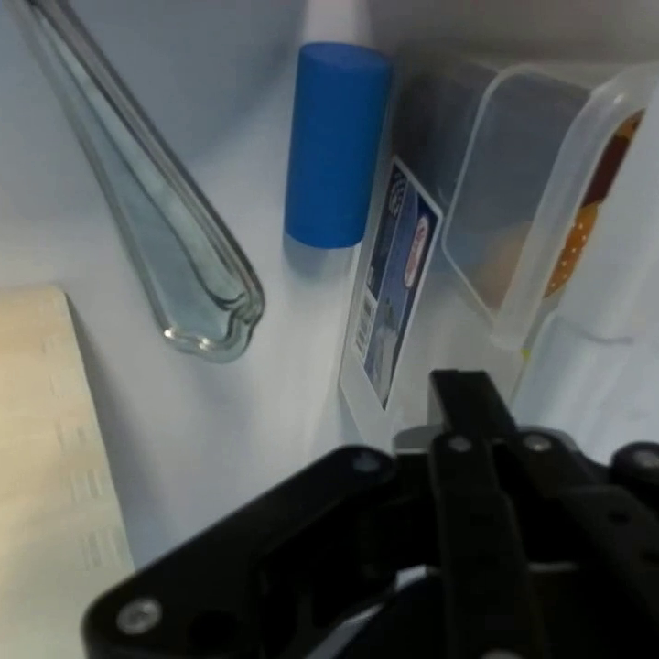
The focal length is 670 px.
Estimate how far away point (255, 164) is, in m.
0.238
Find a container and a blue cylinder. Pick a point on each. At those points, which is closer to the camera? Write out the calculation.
Container: at (523, 184), depth ≈ 16.7 cm
Blue cylinder: at (340, 147), depth ≈ 22.0 cm
Compare the depths: 16.7 < 22.0
Closer to the camera: container
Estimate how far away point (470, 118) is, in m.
0.187
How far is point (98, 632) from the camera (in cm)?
8.2
